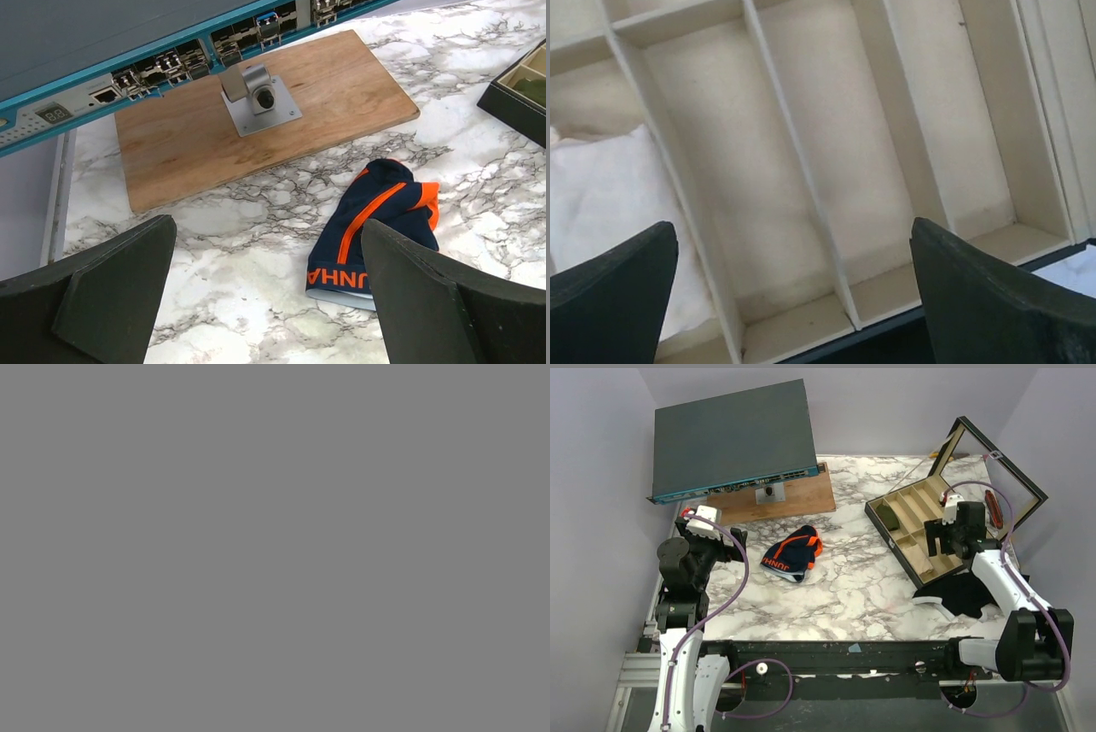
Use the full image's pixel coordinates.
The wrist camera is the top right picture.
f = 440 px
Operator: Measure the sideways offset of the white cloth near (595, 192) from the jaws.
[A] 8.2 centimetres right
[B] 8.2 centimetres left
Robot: B
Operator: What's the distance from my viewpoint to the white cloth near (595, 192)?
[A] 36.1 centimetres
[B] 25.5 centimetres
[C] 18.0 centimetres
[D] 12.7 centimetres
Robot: C
